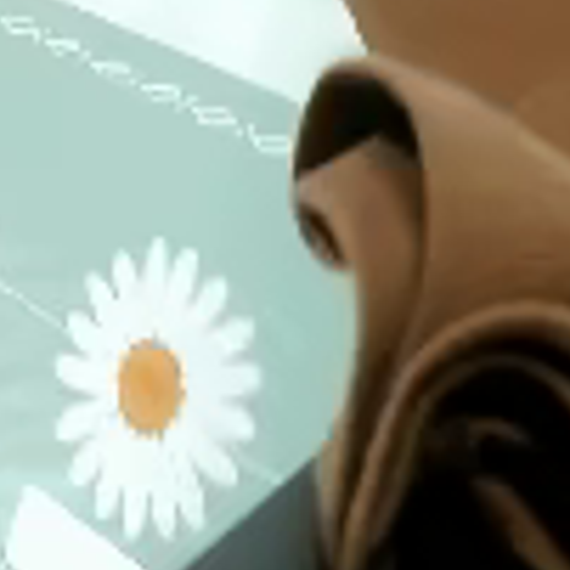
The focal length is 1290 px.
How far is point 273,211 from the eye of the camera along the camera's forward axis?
1.601ft

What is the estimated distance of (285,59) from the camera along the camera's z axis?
493mm

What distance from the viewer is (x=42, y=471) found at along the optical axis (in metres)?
0.558

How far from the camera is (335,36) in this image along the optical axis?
47.8 centimetres

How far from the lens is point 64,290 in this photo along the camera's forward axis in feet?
1.815

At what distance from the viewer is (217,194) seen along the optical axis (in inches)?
19.87

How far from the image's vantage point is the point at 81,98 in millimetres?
553

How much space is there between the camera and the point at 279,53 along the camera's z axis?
0.495 metres

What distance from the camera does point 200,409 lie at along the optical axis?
1.660 ft
